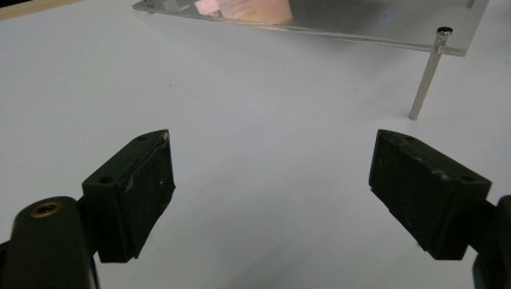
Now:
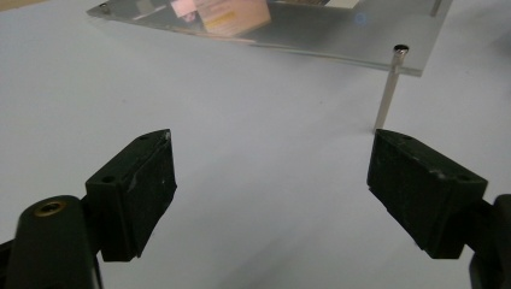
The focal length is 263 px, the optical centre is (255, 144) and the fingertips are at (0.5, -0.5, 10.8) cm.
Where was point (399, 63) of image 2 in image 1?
[442, 44]
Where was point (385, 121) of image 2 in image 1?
[422, 105]
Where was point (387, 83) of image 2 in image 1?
[427, 65]
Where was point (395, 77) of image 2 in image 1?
[437, 59]
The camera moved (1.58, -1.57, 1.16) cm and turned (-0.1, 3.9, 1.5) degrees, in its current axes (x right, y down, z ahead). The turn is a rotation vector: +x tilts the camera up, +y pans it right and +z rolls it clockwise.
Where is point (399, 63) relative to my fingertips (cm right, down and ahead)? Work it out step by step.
Same point in image 1: (442, 44)
Lens distortion: small
Corrected for the turn = (442, 44) rotated by (0.1, -3.9, -1.5) degrees = (414, 43)
Disparity in y = 43 − 63 = -20 px
Pixels from centre = 43 − 144 = -101 px
Depth = (focal length × move down − pixels from centre × move ahead) ÷ disparity = (263 × (-1.57) − (-101) × 1.16) ÷ (-20) = (-412.91 − (-117.16)) ÷ (-20) = -295.75 ÷ (-20) = 14.8 cm
Right of the camera = (x − centre x) × depth ÷ focal length = (399 − 255) × 14.8 ÷ 263 = 8.1 cm
Down from the camera = (y − centre y) × depth ÷ focal length = (63 − 144) × 14.8 ÷ 263 = -4.6 cm
Offset = (right, down, depth) − fingertips = (8.1, -4.6, 14.8) − (0.5, -0.5, 10.8) = (7.6, -4.1, 4.0) cm
Between the fingers? no
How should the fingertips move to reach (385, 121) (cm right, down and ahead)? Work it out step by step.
Same point in image 1: (422, 105)
Lens distortion: small
Corrected for the turn = (422, 105) rotated by (0.1, -3.9, -1.5) degrees = (397, 102)
Disparity in y = 102 − 121 = -19 px
Pixels from centre = 102 − 144 = -42 px
Depth = (focal length × move down − pixels from centre × move ahead) ÷ disparity = (263 × (-1.57) − (-42) × 1.16) ÷ (-19) = (-412.91 − (-48.72)) ÷ (-19) = -364.19 ÷ (-19) = 19.2 cm
Right of the camera = (x − centre x) × depth ÷ focal length = (385 − 255) × 19.2 ÷ 263 = 9.5 cm
Down from the camera = (y − centre y) × depth ÷ focal length = (121 − 144) × 19.2 ÷ 263 = -1.7 cm
Offset = (right, down, depth) − fingertips = (9.5, -1.7, 19.2) − (0.5, -0.5, 10.8) = (9.0, -1.2, 8.4) cm
Between the fingers? no
